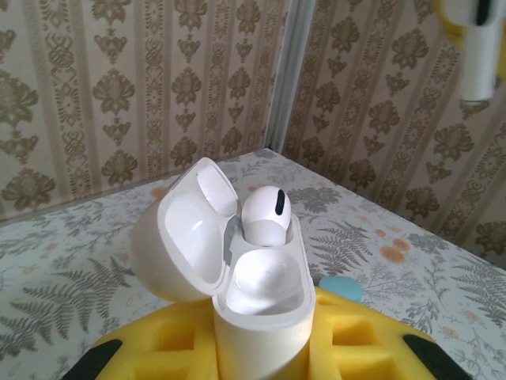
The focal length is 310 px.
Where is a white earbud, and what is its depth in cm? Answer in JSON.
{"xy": [266, 215], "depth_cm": 8.6}
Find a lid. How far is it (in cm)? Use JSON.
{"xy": [178, 261], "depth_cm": 5.2}
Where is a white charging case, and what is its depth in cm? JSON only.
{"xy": [192, 255], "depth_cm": 5.9}
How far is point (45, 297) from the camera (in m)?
0.341
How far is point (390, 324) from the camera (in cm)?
6.5
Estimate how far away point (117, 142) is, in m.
0.534
